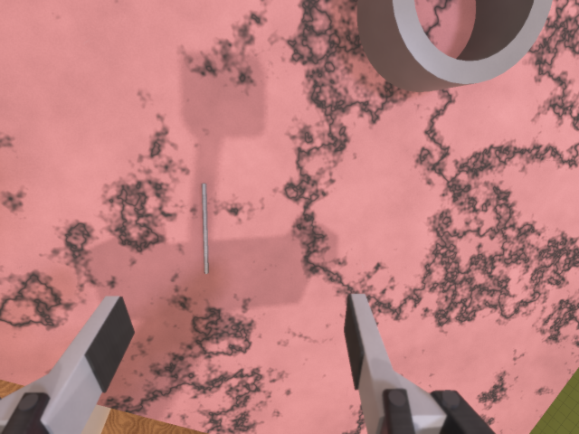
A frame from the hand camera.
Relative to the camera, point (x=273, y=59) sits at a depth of 216 millimeters.
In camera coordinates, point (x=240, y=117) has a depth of 221 millimeters.
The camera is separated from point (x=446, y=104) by 246 millimeters.
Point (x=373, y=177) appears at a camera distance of 250 millimeters.
